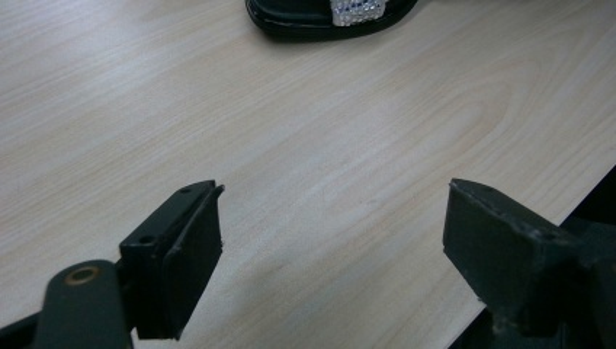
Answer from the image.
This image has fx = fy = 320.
Query: Check which of the surface at (x=451, y=300) and the surface at (x=147, y=121) is farther from the camera.
Result: surface at (x=147, y=121)
Query: How much further from the lens than the surface at (x=314, y=236) is the surface at (x=439, y=143)? (in cm)
Result: 2.5
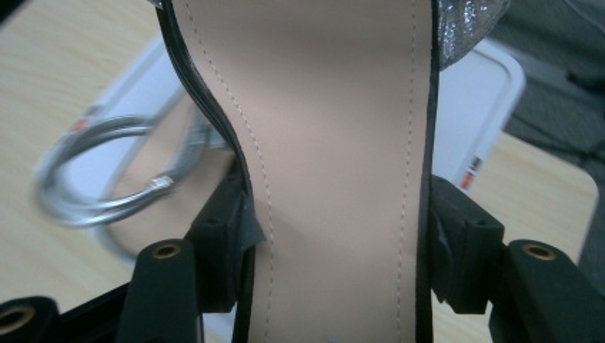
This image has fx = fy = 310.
Query: Check which of the surface at (x=487, y=220) and the surface at (x=500, y=103) is farther from the camera.
Result: surface at (x=500, y=103)
Query: How much further from the lens than the surface at (x=307, y=310) is the surface at (x=140, y=30)? (in cm)
Result: 33.6
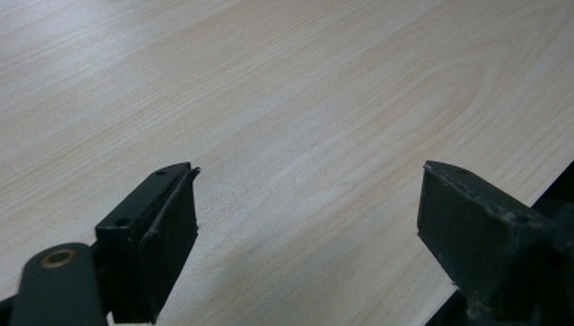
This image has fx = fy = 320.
Query: Check which of the surface at (x=332, y=120) and the surface at (x=369, y=236) is farther from the camera.
Result: surface at (x=332, y=120)
Query: How much further from the lens than the surface at (x=167, y=267) is the surface at (x=240, y=221)? (in cm)
Result: 5.6
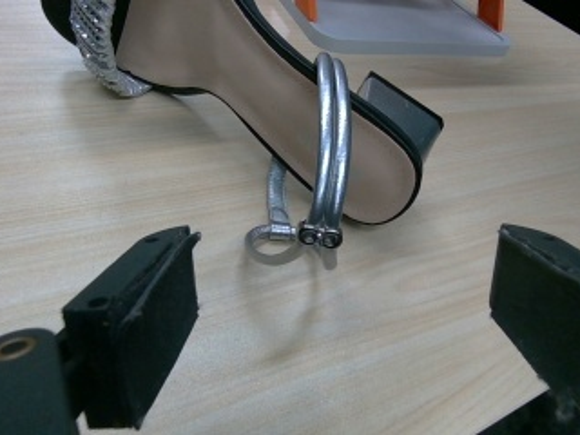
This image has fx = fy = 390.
Query: Check which of the surface at (x=107, y=352) and the surface at (x=457, y=254) is farther from the camera.
Result: surface at (x=457, y=254)
Query: How much further from the lens than the surface at (x=86, y=176) is the surface at (x=106, y=95)? (in cm)
Result: 4.6
